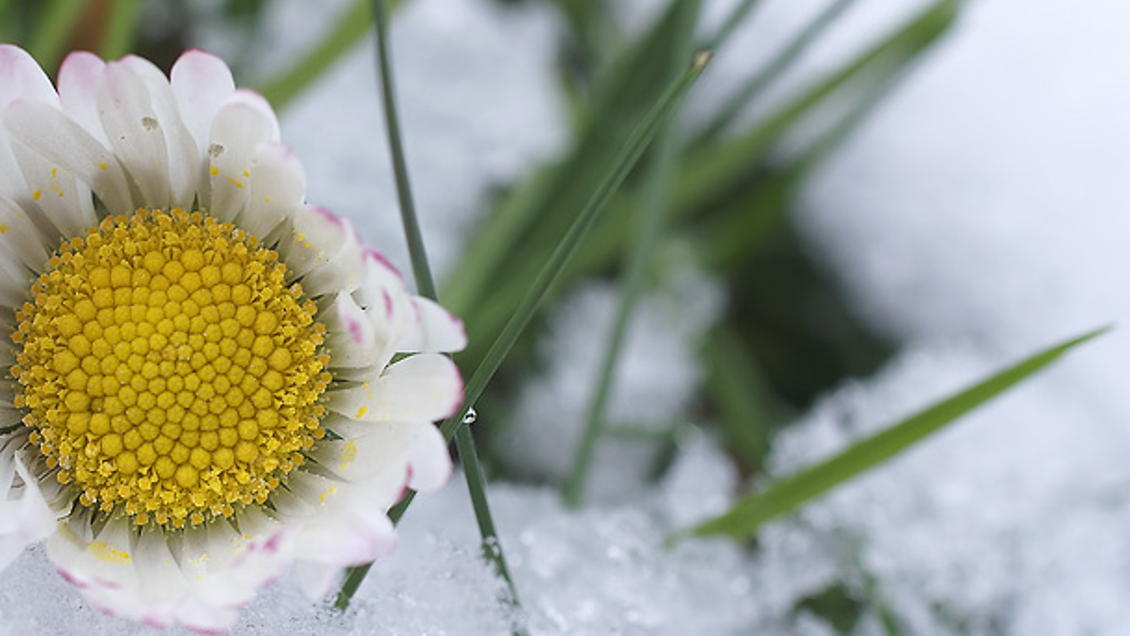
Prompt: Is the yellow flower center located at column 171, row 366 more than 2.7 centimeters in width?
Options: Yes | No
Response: No

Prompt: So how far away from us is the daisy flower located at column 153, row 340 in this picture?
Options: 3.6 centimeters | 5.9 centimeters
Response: 5.9 centimeters

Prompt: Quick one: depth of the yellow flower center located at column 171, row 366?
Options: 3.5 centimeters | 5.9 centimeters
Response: 5.9 centimeters

